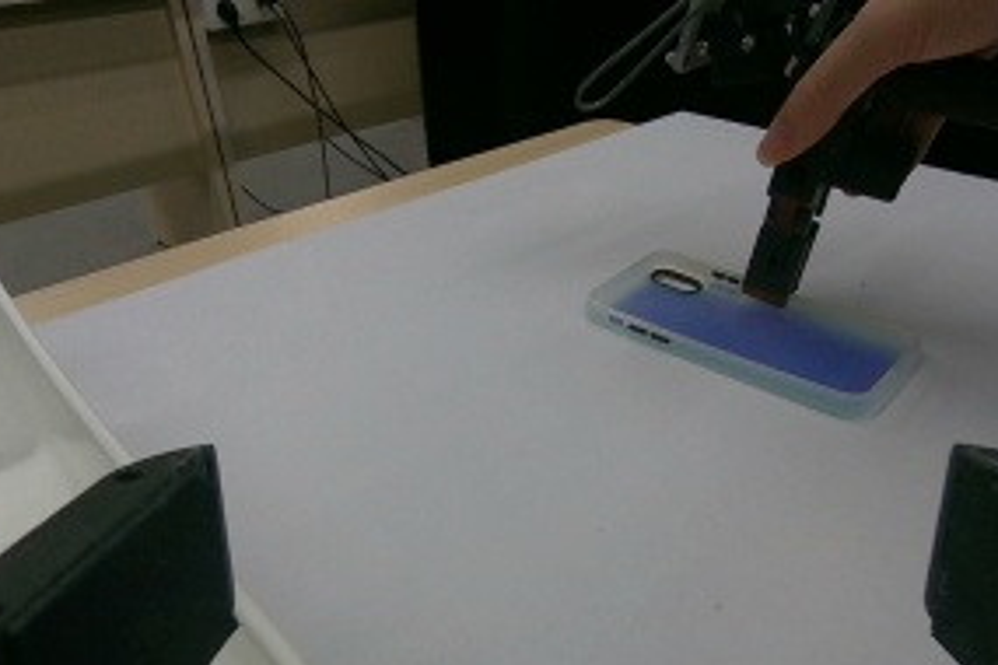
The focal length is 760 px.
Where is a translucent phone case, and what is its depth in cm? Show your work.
Pixel: (831, 358)
Endpoints: (606, 282), (897, 384)
Size in pixels = √((897 - 606)² + (384 - 282)²) = 308 px
Actual size ≈ 15.6 cm
Distance from the camera = focal length × actual size / size in pixels = 760 × 15.6 / 308 = 38.5 cm
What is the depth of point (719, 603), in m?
0.238
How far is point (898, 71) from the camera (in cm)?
30.4
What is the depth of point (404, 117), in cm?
194.2
